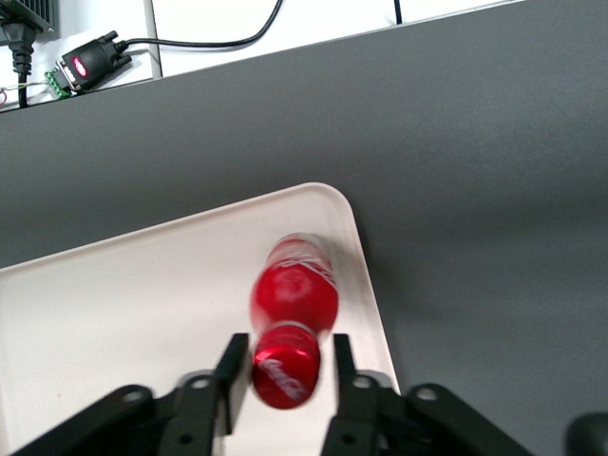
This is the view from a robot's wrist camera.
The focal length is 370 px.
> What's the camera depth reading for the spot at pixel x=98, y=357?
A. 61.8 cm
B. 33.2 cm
B.
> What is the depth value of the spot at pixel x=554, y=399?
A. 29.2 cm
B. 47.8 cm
A.
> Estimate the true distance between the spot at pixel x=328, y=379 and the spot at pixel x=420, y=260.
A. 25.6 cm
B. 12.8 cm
B.
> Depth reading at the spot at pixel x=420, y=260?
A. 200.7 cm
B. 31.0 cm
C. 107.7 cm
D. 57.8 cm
B.
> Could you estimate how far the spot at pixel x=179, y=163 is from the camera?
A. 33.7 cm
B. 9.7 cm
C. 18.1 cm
A.
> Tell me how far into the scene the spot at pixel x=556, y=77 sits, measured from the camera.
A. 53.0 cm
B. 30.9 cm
B.
